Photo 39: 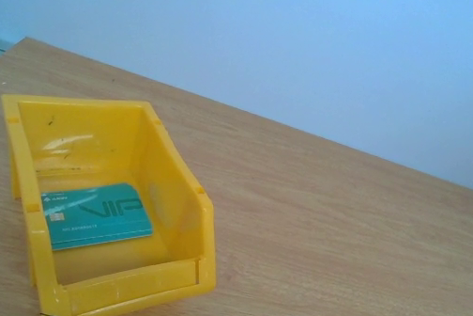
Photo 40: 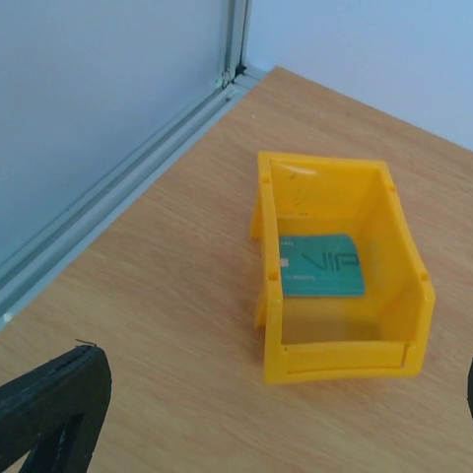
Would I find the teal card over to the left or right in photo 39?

left

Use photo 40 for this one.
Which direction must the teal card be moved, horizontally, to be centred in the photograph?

left

